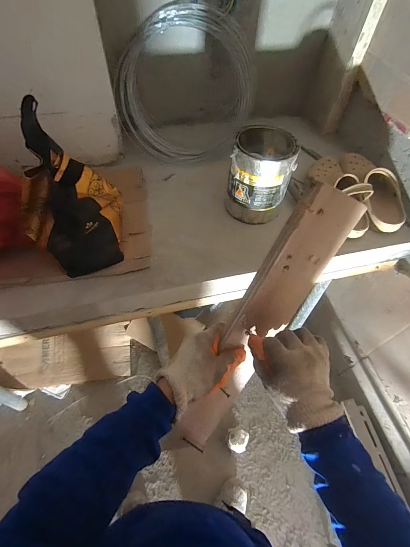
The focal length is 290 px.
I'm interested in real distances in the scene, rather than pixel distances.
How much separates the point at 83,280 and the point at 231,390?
1.355 ft

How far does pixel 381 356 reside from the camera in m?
1.057

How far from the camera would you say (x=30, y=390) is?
1.275 meters

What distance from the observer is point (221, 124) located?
1076 millimetres

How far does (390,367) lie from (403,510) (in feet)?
2.792

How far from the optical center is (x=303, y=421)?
0.343 metres

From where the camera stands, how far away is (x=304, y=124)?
3.665 feet

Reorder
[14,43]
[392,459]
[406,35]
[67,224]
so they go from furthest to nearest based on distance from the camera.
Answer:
1. [392,459]
2. [406,35]
3. [14,43]
4. [67,224]

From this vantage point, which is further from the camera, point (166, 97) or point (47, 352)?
point (47, 352)

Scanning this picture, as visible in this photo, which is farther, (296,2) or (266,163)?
(296,2)

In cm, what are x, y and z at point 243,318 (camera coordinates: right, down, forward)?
(5.4, 6.3, 40.1)

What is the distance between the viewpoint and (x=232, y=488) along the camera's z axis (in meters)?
1.088

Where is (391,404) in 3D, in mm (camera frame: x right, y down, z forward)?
(687, 481, 1049)

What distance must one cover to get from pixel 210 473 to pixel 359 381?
72.4cm

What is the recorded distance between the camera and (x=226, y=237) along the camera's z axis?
2.551 ft

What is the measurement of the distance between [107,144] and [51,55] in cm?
23.6

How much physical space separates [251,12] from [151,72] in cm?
35.1

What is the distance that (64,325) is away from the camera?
2.285ft

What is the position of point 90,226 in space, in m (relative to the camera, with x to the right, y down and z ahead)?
(-0.238, -0.098, 0.596)

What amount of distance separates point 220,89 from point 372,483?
111.0 centimetres

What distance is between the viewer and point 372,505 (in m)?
0.305

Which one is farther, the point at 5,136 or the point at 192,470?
the point at 192,470

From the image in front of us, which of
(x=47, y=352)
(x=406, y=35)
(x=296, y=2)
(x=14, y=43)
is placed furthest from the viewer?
(x=47, y=352)
